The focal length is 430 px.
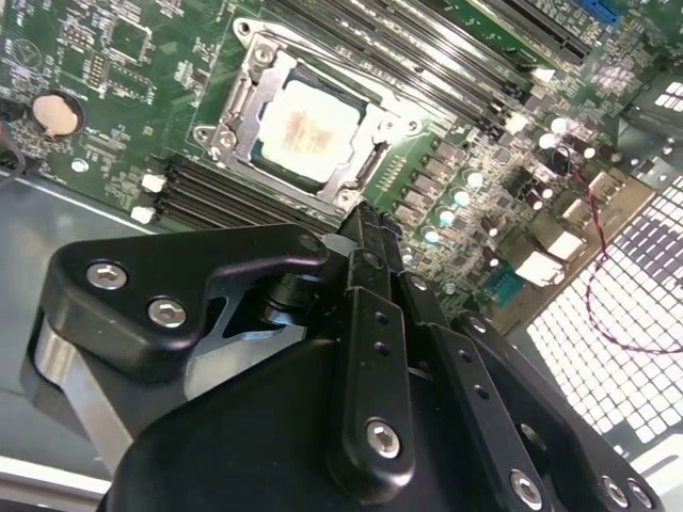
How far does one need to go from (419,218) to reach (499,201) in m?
0.047

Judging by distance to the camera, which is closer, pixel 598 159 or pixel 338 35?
pixel 338 35

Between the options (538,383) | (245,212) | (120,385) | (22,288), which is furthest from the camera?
(245,212)

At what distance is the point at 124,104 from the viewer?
20.9 cm

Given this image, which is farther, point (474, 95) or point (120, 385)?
point (474, 95)

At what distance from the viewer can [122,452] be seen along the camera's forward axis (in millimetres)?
61

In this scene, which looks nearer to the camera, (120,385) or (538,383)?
(120,385)

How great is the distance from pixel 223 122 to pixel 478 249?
0.166 m

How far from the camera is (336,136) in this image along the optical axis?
214 mm

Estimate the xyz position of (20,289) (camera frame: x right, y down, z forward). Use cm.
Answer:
(-13.2, 1.5, 17.3)

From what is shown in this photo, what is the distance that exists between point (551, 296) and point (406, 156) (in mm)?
116

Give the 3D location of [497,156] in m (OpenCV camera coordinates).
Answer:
(0.087, -0.054, 0.231)

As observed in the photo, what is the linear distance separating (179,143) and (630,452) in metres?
0.253

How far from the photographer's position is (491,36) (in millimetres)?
190

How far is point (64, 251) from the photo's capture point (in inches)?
2.74

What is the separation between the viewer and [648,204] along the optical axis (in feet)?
0.688

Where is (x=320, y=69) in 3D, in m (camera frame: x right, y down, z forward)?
(-0.009, -0.088, 0.201)

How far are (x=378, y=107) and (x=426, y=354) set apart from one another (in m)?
0.148

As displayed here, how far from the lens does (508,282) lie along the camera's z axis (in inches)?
10.52

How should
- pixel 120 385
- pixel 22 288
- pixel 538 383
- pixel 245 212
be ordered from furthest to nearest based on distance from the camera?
pixel 245 212 → pixel 22 288 → pixel 538 383 → pixel 120 385

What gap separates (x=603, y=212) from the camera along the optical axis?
231 mm

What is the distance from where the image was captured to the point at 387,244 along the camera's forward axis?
0.142 metres

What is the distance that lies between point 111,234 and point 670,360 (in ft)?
0.888
